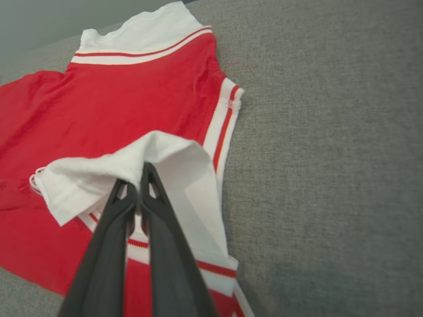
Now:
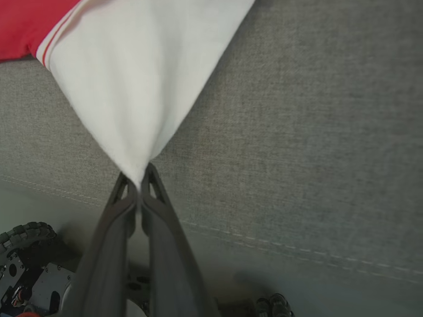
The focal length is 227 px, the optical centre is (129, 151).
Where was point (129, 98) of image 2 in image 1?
out of view
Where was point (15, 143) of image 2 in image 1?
out of view
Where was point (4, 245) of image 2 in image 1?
out of view
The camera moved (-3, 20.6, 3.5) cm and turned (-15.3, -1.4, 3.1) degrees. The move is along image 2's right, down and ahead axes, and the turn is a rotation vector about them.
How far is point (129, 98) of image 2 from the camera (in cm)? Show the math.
Match in image 1: out of view, so can't triangulate
Estimated depth ≈ 11.6 cm
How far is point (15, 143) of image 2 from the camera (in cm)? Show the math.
Match in image 1: out of view, so can't triangulate
Estimated depth ≈ 22.1 cm
